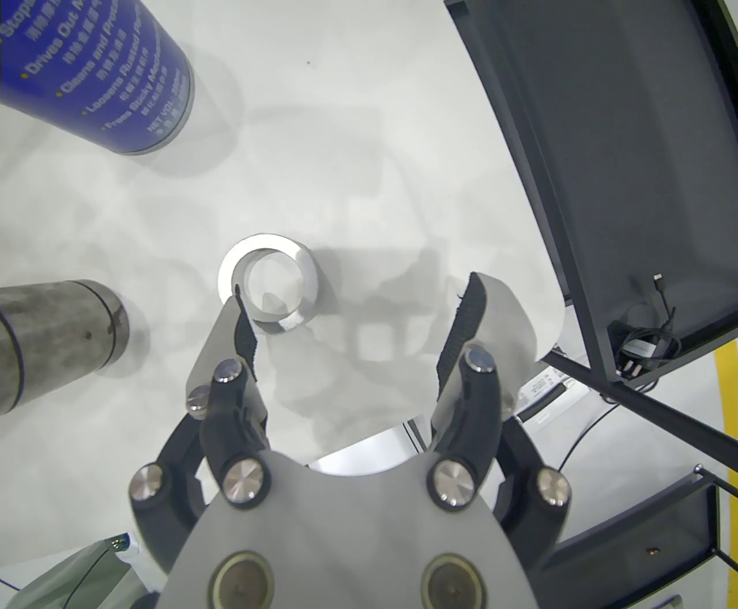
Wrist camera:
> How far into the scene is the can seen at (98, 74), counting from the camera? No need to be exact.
about 9 cm
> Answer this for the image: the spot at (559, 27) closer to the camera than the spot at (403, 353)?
no
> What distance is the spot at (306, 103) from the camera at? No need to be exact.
about 14 cm
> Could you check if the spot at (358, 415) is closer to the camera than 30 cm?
yes
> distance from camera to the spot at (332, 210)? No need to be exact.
about 14 cm
